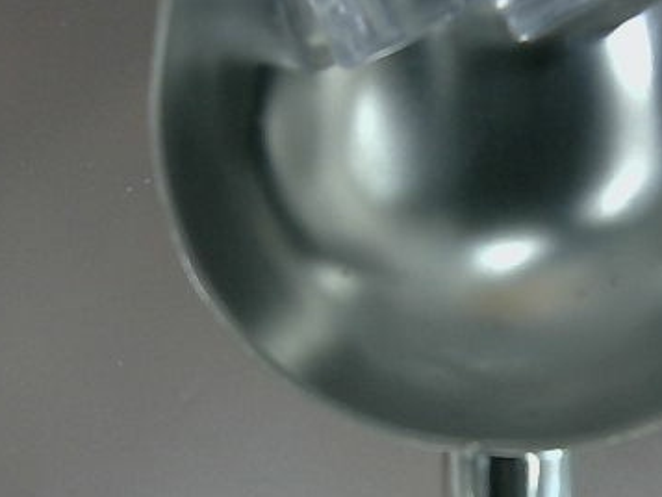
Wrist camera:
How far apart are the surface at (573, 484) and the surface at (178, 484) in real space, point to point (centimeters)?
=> About 19.6 cm.
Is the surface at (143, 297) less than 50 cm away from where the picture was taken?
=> Yes.
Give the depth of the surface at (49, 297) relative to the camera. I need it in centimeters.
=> About 37.1 cm.
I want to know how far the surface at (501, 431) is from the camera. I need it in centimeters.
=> About 16.1 cm.
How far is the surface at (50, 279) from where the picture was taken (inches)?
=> About 14.4 in.
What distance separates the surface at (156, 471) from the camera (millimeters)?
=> About 422 mm.
